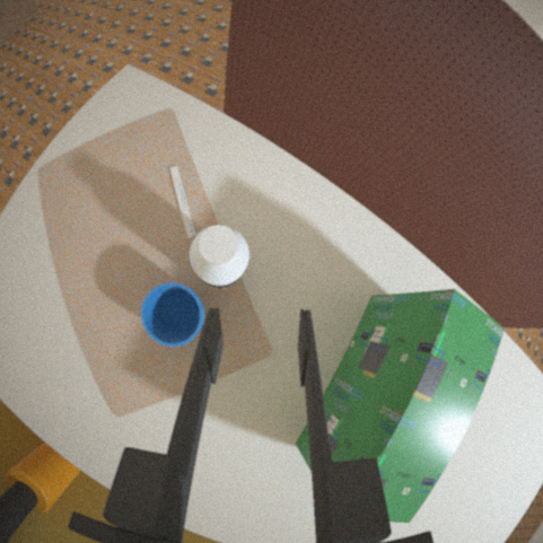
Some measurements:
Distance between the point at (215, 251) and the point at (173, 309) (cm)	16.1 cm
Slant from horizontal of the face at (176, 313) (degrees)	0 degrees
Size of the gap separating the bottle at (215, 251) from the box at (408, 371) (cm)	17.3 cm
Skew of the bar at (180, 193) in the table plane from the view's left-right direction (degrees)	71 degrees
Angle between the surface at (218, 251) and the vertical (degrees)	90 degrees
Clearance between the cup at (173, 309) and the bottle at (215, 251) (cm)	1.5 cm
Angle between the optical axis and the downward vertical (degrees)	11 degrees
